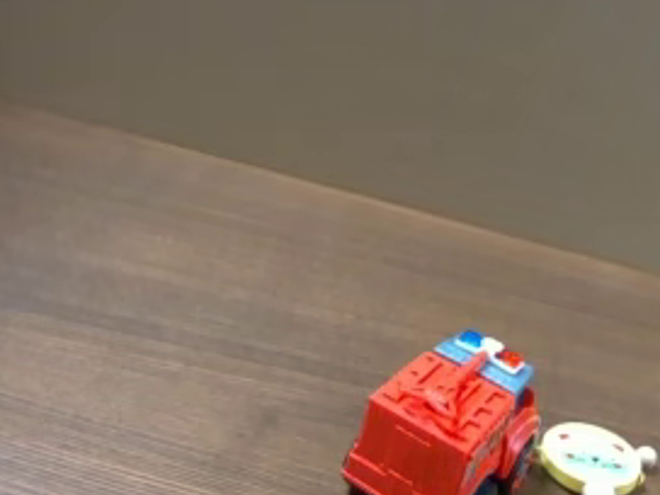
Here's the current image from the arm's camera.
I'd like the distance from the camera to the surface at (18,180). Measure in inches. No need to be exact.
22 in

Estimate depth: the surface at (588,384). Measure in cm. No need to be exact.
45 cm

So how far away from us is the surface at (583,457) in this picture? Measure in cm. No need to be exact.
37 cm

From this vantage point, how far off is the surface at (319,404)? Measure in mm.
396 mm

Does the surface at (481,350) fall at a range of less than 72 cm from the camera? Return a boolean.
true

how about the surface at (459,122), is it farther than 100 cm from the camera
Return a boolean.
false

